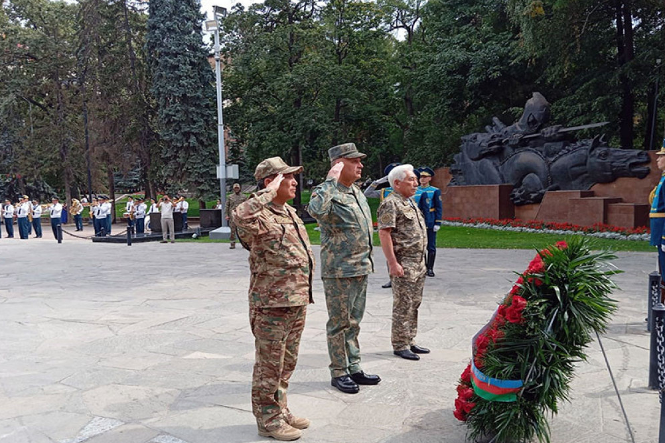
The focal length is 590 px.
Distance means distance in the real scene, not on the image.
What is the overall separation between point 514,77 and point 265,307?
86.3 ft

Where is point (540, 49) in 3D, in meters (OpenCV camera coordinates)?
(7.28, -6.03, 21.09)

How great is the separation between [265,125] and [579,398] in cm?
2526

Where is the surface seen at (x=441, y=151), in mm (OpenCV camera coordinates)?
(5562, -3591, 30563)

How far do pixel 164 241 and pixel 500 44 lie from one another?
55.1 feet

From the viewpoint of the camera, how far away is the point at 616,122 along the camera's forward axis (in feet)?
80.6

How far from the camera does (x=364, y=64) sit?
2877 cm

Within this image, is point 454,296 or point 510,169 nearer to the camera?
point 454,296

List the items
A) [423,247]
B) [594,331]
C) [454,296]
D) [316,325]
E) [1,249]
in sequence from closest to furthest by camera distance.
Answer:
[594,331] < [423,247] < [316,325] < [454,296] < [1,249]

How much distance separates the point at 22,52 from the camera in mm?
32240

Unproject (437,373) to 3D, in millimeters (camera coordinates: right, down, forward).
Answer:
(913, 1320, 5122)

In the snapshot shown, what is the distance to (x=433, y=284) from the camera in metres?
9.57

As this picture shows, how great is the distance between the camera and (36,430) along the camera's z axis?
397 cm

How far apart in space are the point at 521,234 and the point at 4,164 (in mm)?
29631

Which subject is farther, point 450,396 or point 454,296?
point 454,296

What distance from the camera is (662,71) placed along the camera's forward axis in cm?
2171

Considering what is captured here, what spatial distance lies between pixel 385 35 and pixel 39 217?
63.2ft

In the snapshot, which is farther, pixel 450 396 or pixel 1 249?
pixel 1 249

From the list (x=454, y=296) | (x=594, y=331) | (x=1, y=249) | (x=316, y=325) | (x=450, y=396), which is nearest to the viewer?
(x=594, y=331)

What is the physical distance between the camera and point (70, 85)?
3320cm

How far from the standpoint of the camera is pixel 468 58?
2696 cm

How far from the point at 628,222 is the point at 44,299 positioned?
47.9 feet

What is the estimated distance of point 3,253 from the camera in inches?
654
